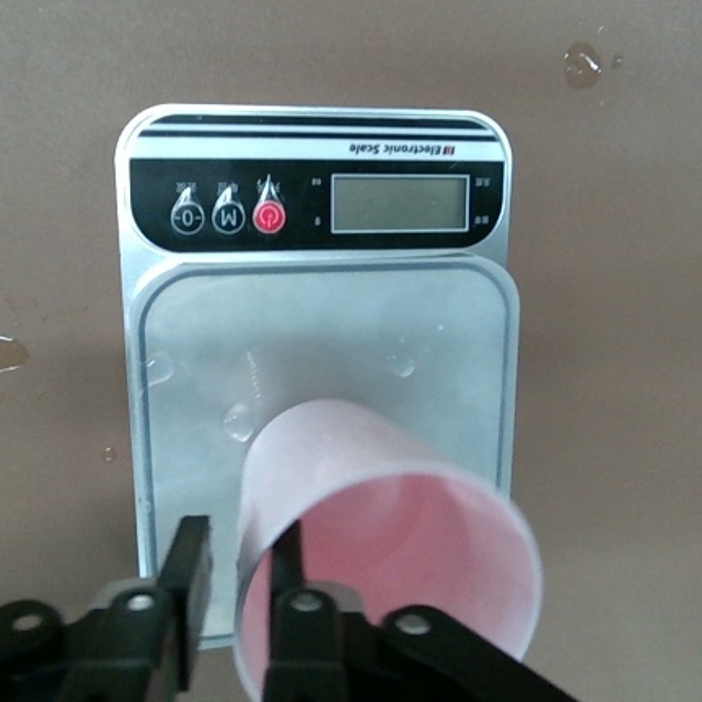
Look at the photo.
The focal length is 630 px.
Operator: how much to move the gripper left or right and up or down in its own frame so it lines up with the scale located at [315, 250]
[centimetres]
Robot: 2.3 cm right, 8.1 cm up
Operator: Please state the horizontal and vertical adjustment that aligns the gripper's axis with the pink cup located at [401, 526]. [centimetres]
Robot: 5.5 cm right, 2.0 cm down
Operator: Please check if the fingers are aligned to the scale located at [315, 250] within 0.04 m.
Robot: no
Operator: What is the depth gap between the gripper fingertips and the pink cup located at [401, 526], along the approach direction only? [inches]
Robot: 2.6 in
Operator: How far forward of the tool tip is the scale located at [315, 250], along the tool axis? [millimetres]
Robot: 71 mm
